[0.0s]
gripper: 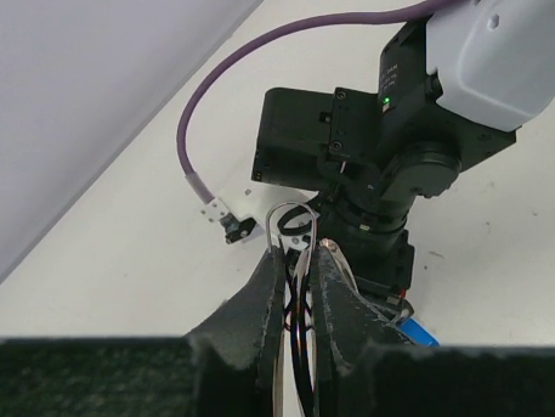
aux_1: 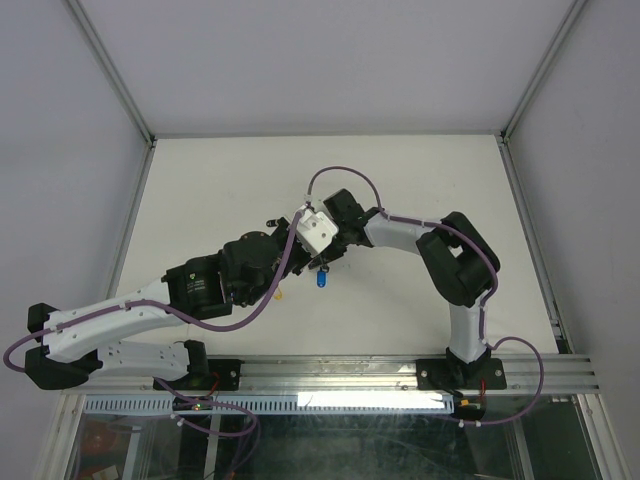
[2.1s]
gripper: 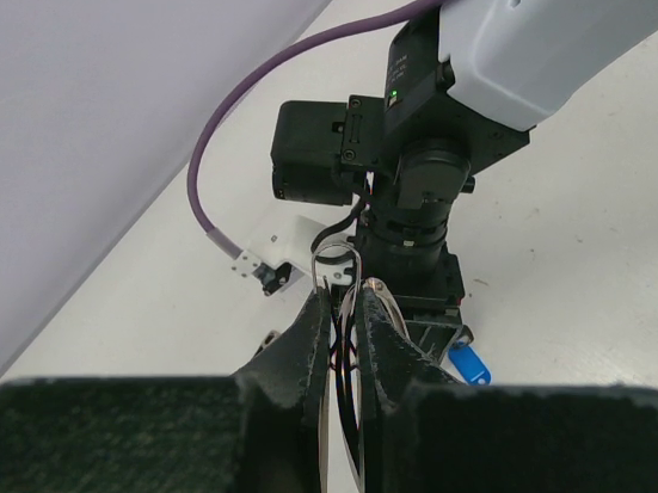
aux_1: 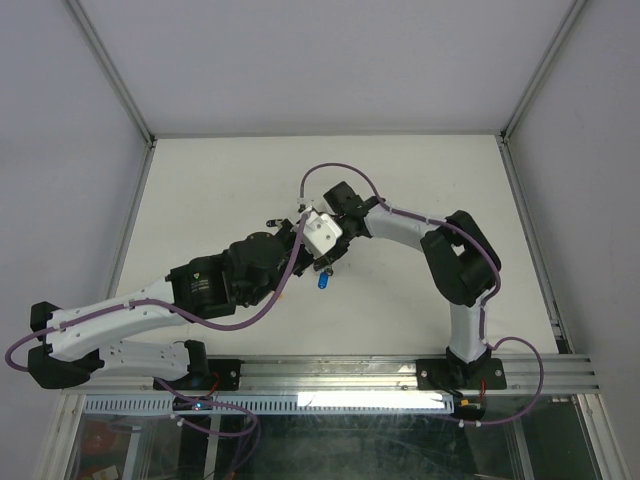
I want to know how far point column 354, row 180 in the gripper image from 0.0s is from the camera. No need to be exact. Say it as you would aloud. Three hundred millimetres
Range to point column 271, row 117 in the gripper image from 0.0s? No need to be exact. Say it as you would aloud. Two hundred ninety-seven millimetres
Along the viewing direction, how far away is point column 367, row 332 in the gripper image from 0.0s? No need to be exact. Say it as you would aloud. Eighty-one millimetres
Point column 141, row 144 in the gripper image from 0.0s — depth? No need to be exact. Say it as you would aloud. Seven hundred eighteen millimetres
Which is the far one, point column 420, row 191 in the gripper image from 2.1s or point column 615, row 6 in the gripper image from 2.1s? Point column 420, row 191 in the gripper image from 2.1s
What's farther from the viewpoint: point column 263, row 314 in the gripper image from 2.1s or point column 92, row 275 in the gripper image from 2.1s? Point column 92, row 275 in the gripper image from 2.1s
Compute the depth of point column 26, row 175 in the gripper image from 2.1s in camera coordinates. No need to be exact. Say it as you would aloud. Six hundred eighteen millimetres
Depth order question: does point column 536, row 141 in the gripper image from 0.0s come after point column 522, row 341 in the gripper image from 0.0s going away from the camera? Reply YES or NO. YES
